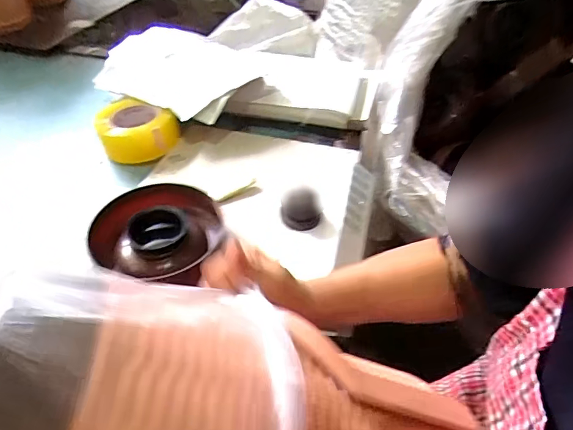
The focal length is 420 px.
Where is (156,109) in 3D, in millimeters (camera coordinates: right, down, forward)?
(-214, -173, 683)

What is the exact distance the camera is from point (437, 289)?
391 mm

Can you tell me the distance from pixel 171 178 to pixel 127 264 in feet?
0.642

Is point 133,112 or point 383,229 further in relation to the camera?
point 383,229

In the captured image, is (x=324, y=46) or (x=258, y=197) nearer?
(x=258, y=197)

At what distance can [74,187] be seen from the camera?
32.10 inches

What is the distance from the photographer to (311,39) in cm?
85.8

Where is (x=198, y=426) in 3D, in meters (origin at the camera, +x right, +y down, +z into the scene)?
(-0.038, 0.092, 0.181)

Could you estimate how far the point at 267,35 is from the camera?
3.484 feet

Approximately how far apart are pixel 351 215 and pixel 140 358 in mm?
434

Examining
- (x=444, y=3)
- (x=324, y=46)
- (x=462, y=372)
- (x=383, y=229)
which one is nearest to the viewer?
(x=462, y=372)

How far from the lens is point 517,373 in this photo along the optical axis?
0.267 meters

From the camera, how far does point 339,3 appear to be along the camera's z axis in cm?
107.4

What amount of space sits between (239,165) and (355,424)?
492 mm

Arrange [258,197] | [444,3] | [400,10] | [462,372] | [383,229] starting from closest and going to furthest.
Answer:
[462,372] < [258,197] < [444,3] < [383,229] < [400,10]

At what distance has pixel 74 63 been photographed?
2.906 feet

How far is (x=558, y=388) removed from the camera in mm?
230

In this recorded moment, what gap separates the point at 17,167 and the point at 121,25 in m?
1.103

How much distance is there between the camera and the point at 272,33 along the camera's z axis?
1.046 m

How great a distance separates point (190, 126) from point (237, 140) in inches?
3.03

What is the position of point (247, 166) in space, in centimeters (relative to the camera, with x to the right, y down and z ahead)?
(-6.4, -7.9, 67.5)

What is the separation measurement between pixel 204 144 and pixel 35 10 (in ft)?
2.037

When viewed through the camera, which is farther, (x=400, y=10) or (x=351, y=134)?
(x=400, y=10)
